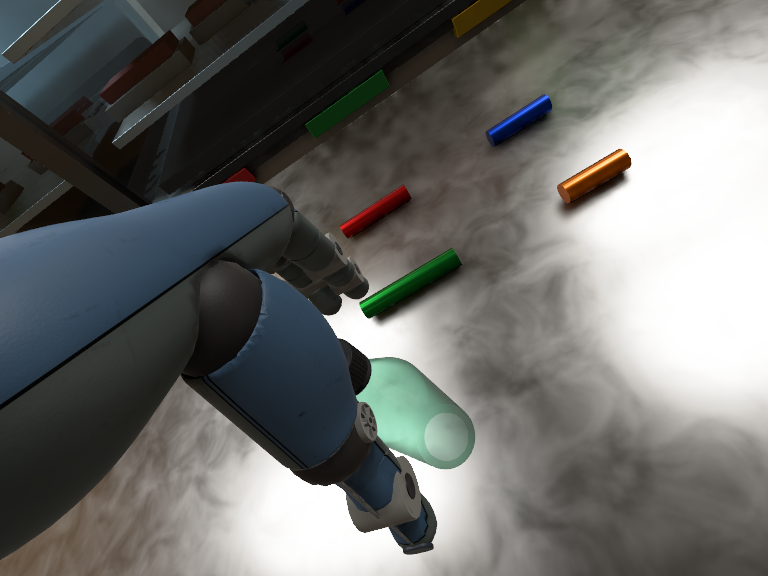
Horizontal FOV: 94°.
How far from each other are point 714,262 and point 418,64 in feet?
3.074

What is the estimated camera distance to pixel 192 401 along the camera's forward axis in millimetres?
601

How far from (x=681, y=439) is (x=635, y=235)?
0.216 meters

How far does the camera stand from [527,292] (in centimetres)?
42.7

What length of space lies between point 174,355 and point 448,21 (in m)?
1.148

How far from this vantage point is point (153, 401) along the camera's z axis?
0.085 meters

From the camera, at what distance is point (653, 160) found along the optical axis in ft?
1.449

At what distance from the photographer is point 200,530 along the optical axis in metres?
0.463

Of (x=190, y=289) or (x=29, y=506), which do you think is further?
(x=190, y=289)

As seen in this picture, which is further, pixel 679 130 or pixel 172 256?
pixel 679 130

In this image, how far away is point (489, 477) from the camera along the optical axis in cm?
34.6

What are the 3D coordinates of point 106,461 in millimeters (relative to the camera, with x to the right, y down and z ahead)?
(-60, 37, 77)

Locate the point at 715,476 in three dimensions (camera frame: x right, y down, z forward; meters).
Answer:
(0.256, 0.146, 0.277)

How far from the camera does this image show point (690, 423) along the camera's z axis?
0.982 ft

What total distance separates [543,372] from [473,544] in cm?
17.4

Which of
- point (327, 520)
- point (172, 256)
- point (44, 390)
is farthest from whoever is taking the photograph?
point (327, 520)

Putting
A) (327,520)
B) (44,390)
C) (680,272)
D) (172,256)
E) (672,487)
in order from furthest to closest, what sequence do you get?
1. (327,520)
2. (680,272)
3. (672,487)
4. (172,256)
5. (44,390)

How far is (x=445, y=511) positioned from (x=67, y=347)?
36.8cm

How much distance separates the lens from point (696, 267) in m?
0.358

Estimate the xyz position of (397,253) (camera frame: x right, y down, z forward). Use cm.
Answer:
(2.1, -5.4, 56.1)

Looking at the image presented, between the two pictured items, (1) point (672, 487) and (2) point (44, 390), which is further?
(1) point (672, 487)

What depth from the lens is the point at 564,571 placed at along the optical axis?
11.32 inches

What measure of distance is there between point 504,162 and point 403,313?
0.288 meters
